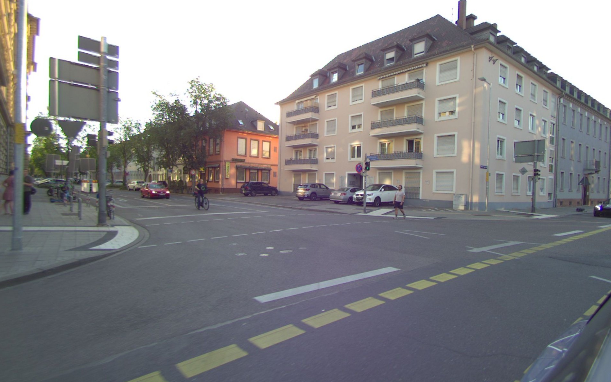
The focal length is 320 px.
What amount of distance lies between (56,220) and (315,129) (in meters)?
26.8

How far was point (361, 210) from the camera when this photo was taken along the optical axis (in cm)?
2090

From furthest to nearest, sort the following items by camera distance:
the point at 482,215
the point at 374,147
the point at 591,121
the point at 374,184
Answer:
1. the point at 591,121
2. the point at 374,147
3. the point at 374,184
4. the point at 482,215

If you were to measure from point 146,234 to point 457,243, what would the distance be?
9.41 meters

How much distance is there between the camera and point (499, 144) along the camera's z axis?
23.8m

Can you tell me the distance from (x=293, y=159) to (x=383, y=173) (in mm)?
12524

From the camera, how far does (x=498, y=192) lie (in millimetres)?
23859

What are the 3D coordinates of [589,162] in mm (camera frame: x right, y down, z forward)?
(33720, -3232, 38327)

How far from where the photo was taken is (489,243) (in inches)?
357

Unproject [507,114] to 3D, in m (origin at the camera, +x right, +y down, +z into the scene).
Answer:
(15.51, -5.64, 24.67)

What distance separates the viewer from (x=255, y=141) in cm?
4474

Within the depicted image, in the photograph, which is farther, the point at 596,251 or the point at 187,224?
the point at 187,224

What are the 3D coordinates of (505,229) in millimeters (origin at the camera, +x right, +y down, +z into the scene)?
(7669, 1439, 12354)

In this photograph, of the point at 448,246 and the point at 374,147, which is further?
the point at 374,147

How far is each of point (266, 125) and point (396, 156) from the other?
2624 cm

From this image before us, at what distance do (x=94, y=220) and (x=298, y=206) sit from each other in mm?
14229

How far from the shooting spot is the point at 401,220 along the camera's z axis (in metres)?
15.6

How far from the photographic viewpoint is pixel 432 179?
24883mm

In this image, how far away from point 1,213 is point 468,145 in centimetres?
2606

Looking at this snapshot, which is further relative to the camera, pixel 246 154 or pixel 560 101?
pixel 246 154

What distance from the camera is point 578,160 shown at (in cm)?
3607

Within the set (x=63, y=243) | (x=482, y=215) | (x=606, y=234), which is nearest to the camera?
(x=63, y=243)

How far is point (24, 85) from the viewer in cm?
664
